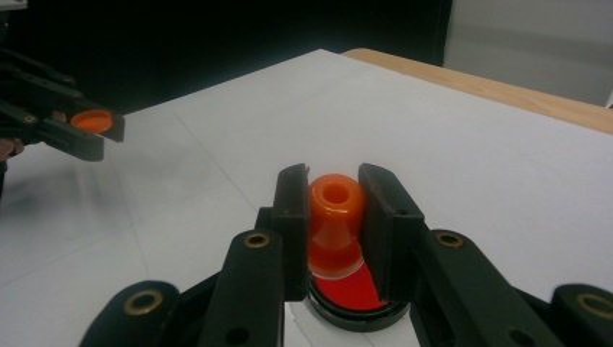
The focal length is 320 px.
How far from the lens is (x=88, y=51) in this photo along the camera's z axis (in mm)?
507

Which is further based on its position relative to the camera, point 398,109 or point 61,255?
point 398,109

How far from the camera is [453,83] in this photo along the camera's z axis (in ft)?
1.46

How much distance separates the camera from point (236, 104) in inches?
17.08

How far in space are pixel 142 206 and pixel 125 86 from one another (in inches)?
14.03

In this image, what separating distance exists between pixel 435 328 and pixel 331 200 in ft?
0.14

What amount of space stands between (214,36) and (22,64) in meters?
0.42

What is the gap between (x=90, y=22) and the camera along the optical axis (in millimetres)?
494

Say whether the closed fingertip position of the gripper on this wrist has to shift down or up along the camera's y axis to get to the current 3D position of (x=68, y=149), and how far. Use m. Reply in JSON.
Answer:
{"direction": "up", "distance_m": 0.024}

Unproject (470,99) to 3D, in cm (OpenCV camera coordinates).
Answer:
(19.4, -8.7, 36.8)

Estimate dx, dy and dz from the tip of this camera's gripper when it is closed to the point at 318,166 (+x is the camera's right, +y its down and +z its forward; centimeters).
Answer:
(0.4, -1.2, 18.9)

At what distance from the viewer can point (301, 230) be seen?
7.3cm

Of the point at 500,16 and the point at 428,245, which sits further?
the point at 500,16

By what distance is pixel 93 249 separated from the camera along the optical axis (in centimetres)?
25.1

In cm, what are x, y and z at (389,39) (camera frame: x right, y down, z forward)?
(30.5, -48.5, 113.9)

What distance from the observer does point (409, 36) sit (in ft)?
4.01

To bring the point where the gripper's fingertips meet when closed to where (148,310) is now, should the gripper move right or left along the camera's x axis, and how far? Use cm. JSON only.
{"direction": "left", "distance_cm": 3.6}

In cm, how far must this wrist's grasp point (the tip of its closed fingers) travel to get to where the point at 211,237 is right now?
16.3

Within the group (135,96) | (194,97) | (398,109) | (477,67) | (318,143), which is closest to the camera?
(318,143)

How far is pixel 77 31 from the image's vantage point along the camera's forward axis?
0.49 meters

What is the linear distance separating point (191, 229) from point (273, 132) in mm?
153

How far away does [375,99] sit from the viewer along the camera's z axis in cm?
39.8

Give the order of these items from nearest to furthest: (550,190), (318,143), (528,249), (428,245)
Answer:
(428,245)
(528,249)
(550,190)
(318,143)

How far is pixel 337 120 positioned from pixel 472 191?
0.17 m

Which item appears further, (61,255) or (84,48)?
(84,48)

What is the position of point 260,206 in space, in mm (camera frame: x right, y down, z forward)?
(-38, 28, 268)

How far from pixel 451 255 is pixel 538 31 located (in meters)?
1.61
